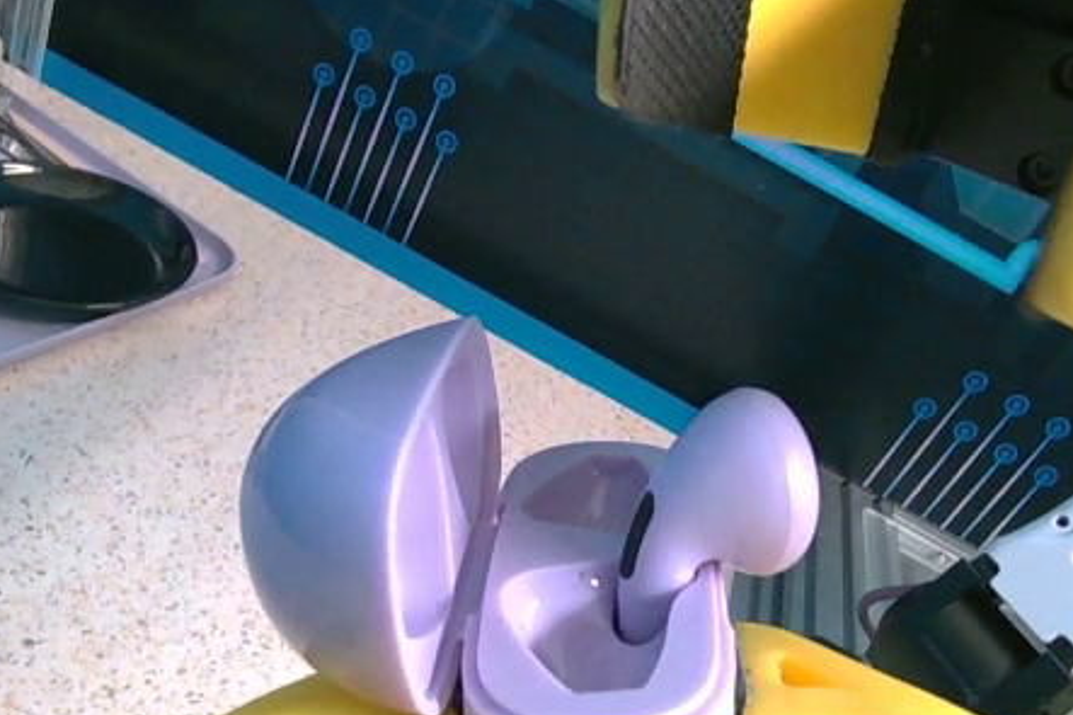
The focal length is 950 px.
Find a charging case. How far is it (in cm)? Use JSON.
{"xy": [437, 587], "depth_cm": 7.1}
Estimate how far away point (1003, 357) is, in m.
0.70
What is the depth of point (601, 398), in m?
0.71
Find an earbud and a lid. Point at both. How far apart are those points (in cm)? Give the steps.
Earbud: pixel (727, 498), depth ≈ 7.6 cm
Lid: pixel (374, 473), depth ≈ 6.5 cm
Gap in the image plane ≈ 2.6 cm
Depth gap = 7.6 − 6.5 = 1.1 cm
Straight-line distance = √(gap in the image plane² + depth gap²) = √(2.6² + 1.1²) = 2.8 cm
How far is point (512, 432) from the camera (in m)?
0.62
